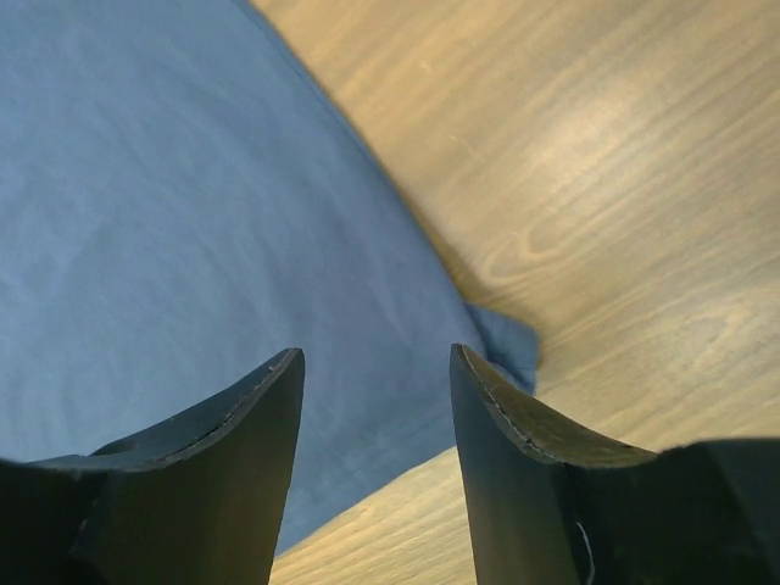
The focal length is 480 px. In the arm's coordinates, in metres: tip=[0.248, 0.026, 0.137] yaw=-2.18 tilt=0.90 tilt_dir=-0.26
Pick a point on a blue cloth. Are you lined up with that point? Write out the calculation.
Blue cloth: pixel (201, 222)
Going straight down, the gripper lands at: (467, 322)
Gap right in the image ≈ -0.174 m
Gap up in the image ≈ 0.060 m
Image right, in the arm's axes = (cos(yaw), sin(yaw)) = (cos(-2.18), sin(-2.18)) = (-0.572, -0.820)
Image up, in the arm's axes = (-sin(yaw), cos(yaw)) = (0.820, -0.572)
Move = gap right × image right + gap up × image up = -0.174 × (-0.572, -0.820) + 0.060 × (0.820, -0.572) = (0.149, 0.108) m
New position = tip + move = (0.248, 0.026) + (0.149, 0.108) = (0.397, 0.134) m
Distance to move = √(0.149² + 0.108²) = 0.184 m
Lined up (within 0.02 m)? 0.184 ≥ 0.02, so no
